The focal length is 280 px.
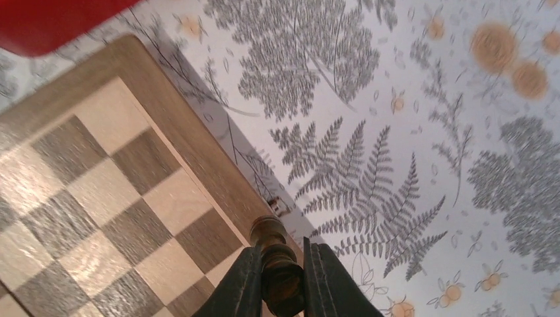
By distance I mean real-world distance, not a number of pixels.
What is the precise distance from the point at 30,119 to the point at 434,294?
298mm

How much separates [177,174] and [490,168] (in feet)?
0.78

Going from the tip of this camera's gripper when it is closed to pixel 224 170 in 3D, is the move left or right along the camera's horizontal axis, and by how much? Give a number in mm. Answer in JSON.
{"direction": "left", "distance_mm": 37}

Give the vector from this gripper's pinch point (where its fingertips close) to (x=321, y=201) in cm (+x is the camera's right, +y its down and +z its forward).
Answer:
(2.7, -0.4, 11.2)

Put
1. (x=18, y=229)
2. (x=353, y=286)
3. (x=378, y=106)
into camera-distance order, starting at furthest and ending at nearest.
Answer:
1. (x=378, y=106)
2. (x=18, y=229)
3. (x=353, y=286)

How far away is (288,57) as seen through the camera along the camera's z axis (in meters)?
0.20

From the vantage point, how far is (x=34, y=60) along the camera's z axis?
0.599 ft

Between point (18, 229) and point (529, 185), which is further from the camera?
point (529, 185)

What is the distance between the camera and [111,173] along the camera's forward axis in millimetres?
166

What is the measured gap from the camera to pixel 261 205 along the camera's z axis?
17.8cm

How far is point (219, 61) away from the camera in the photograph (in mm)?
197

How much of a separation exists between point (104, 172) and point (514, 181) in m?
0.30

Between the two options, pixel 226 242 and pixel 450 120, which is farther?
pixel 450 120

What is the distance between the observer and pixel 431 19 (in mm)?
217

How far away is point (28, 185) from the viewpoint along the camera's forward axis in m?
0.16

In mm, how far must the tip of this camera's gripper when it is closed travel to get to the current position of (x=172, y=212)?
102

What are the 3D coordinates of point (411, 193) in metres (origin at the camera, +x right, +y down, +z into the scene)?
(0.100, 0.025, 0.217)

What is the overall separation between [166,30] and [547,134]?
307 mm

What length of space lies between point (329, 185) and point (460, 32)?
15.8 centimetres

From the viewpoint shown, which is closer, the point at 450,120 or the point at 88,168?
the point at 88,168

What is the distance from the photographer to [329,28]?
207mm

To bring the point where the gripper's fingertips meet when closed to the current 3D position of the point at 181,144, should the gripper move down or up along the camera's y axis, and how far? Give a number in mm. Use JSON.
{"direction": "up", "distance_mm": 44}

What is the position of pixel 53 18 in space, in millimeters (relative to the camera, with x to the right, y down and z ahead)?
(-131, -81, 161)

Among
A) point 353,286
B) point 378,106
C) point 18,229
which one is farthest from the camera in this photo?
point 378,106

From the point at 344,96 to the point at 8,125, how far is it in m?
0.21

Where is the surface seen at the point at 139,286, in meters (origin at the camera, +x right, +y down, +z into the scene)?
(-0.085, 0.076, 0.169)

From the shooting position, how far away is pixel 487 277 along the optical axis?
0.741ft
